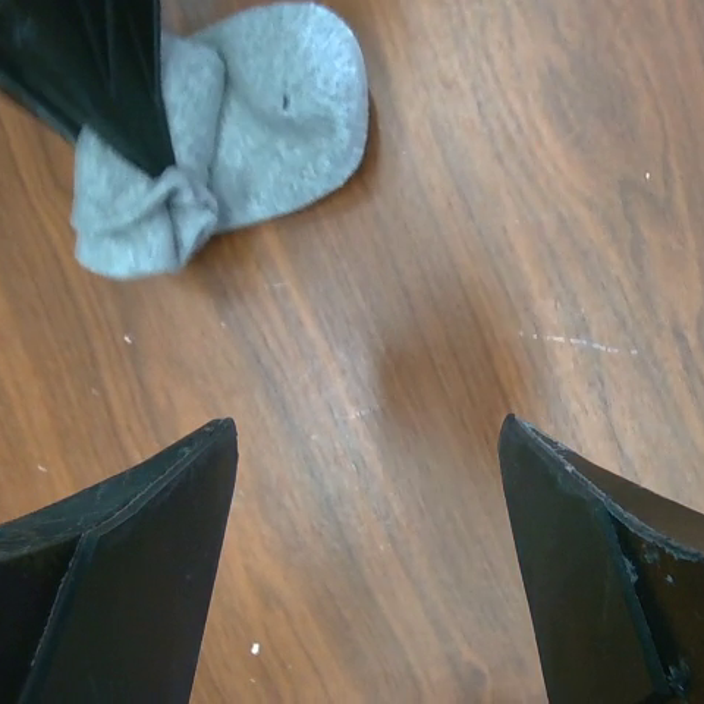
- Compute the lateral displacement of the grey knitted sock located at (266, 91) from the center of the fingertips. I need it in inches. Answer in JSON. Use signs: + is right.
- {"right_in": -1.6}
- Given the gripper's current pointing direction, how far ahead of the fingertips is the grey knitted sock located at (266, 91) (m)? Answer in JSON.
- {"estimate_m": 0.146}
